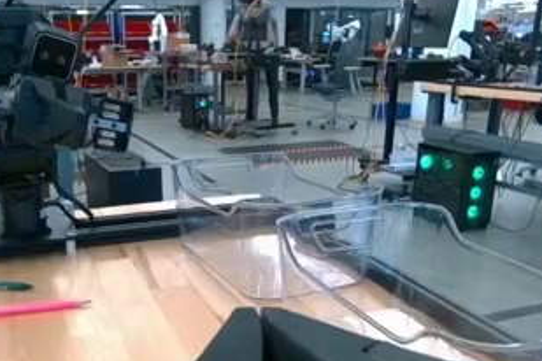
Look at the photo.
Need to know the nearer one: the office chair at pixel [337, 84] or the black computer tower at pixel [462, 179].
The black computer tower sits closer.
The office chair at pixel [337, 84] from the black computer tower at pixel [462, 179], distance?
I'd say 1.751 metres.
